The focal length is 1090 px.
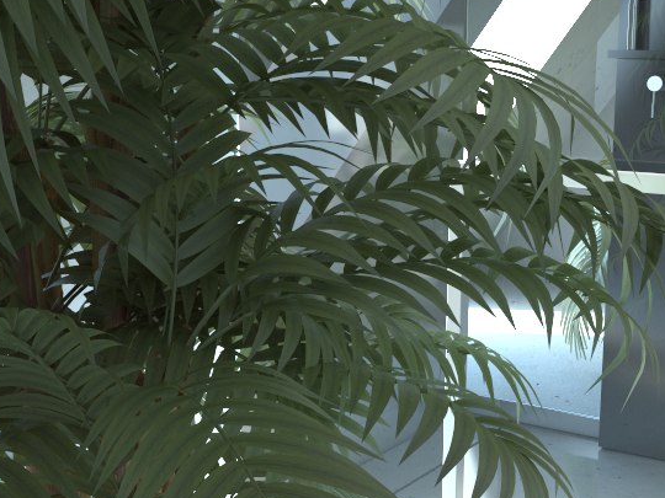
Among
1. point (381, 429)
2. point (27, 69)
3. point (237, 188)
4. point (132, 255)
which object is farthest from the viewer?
point (381, 429)

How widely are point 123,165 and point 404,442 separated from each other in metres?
1.49

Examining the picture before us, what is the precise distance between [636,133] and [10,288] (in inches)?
51.1

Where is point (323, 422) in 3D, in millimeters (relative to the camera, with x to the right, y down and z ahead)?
(-6, 128, 808)

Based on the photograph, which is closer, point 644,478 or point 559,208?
point 559,208

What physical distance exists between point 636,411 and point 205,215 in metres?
1.28

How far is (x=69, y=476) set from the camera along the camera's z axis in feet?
2.79

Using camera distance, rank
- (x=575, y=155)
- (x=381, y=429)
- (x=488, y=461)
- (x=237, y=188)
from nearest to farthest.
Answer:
(x=488, y=461), (x=237, y=188), (x=575, y=155), (x=381, y=429)

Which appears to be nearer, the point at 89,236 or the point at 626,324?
the point at 626,324

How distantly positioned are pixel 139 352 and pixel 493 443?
0.27 metres

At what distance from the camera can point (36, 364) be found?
29.9 inches

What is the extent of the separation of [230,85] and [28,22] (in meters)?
0.34

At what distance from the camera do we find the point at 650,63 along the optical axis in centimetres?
180

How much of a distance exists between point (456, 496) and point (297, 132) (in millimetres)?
794

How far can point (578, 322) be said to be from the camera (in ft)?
6.35

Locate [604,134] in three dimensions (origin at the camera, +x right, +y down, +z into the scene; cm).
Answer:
(47, -20, 186)

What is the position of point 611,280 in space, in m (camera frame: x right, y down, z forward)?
(0.49, 0.06, 1.89)

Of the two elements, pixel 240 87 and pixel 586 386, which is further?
pixel 586 386

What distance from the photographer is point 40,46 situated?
654mm

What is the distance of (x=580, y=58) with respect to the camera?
187cm

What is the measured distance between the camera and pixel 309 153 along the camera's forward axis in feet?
7.31

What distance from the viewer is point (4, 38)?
0.67m

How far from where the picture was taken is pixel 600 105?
1.86 m
